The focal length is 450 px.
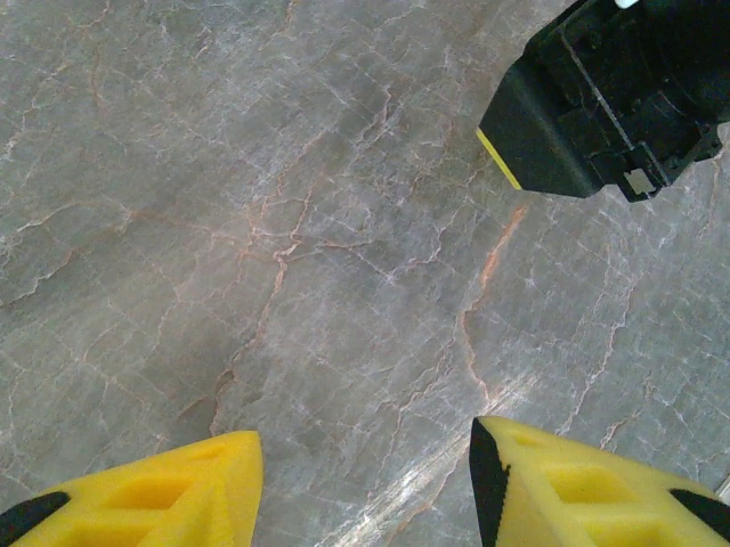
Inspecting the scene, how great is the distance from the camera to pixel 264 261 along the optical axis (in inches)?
7.98

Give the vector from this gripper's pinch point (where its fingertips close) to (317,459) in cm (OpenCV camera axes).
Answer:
(-1.9, 4.6, 10.1)

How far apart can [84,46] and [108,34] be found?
0.038ft

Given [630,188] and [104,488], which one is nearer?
[104,488]

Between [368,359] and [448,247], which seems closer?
[368,359]

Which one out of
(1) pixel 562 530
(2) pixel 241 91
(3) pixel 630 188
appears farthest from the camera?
(2) pixel 241 91

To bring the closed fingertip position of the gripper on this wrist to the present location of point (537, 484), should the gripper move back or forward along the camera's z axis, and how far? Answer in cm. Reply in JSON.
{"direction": "back", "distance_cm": 2.8}

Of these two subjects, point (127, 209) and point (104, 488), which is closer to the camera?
point (104, 488)

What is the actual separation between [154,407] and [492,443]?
0.489 feet

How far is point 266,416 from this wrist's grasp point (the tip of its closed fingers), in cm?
11.0

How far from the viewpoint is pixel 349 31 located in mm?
234

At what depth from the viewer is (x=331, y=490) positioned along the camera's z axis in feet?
0.636

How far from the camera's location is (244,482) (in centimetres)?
8.3

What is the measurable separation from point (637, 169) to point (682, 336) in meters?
0.164

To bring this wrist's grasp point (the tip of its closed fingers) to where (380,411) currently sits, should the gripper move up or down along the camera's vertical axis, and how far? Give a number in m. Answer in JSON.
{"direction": "down", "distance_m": 0.028}

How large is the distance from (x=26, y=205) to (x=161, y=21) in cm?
10.4

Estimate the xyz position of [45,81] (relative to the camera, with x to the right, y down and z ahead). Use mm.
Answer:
(-135, -83, 190)

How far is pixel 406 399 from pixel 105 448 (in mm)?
127

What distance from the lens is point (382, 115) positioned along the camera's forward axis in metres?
0.231

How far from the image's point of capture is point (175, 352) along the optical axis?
186 mm

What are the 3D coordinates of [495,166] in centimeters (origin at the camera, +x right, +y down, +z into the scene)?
(7.4, -5.9, 24.5)

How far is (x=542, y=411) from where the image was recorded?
227mm

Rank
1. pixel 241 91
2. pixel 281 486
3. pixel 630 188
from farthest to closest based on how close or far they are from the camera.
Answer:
pixel 241 91 → pixel 281 486 → pixel 630 188

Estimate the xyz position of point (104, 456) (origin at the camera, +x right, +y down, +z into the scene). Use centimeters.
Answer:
(-10.0, 7.1, 17.3)

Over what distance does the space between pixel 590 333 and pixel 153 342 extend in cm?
21.9

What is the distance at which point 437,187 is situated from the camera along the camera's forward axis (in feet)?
0.764

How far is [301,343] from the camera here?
0.201 meters
